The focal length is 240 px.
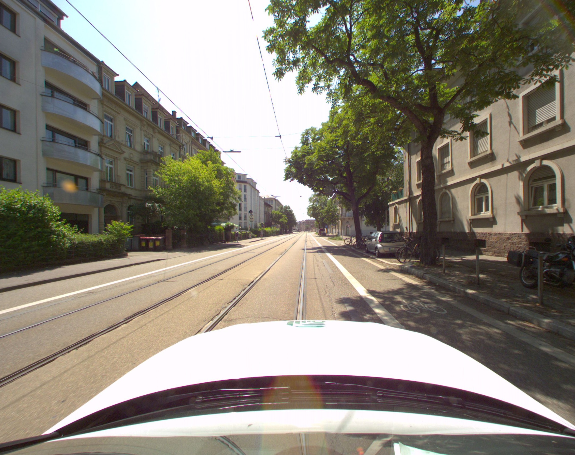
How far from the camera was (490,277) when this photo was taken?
635cm

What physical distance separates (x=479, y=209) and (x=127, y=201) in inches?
1110

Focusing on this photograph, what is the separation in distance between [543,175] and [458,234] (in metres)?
5.36

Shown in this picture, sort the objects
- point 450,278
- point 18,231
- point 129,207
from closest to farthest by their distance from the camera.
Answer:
point 450,278 < point 18,231 < point 129,207

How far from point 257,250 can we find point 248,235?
94.5 ft

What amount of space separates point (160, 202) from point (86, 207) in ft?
20.0

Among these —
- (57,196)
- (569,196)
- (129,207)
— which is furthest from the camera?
(129,207)

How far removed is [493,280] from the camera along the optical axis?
19.6ft

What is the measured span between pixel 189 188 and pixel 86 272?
15.0 metres

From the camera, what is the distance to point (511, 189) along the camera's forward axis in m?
9.62

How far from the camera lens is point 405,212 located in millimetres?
20591

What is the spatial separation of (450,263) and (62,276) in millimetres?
14009

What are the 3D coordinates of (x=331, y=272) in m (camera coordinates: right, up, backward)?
(1.54, -1.54, -8.16)

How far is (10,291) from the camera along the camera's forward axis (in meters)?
6.84

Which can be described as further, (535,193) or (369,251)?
(369,251)

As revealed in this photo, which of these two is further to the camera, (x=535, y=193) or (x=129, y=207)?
(x=129, y=207)

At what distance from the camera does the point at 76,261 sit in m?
12.5

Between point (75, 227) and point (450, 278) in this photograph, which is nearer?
point (450, 278)

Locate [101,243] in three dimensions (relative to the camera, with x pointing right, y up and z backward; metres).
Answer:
(-10.23, -0.88, -13.92)

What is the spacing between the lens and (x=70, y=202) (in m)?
17.8

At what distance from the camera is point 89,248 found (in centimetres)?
1338

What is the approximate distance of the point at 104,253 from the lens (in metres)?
14.2

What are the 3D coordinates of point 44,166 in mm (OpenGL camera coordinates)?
(-15527, 3818, -16446)
